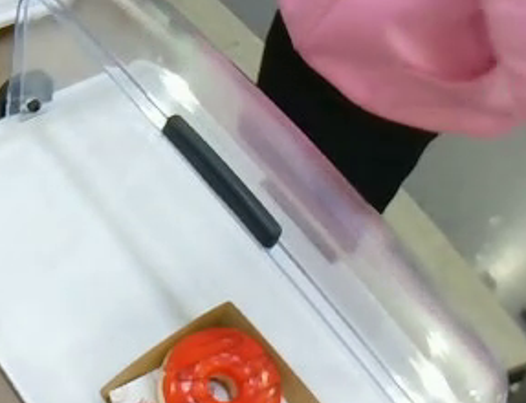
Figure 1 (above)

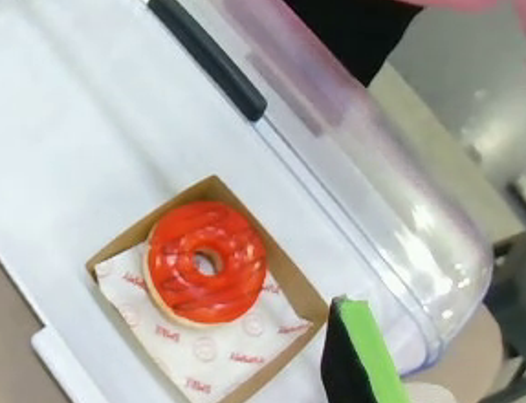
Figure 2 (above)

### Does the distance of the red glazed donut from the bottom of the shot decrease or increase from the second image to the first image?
Decrease.

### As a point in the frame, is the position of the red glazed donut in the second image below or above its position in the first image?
Above.

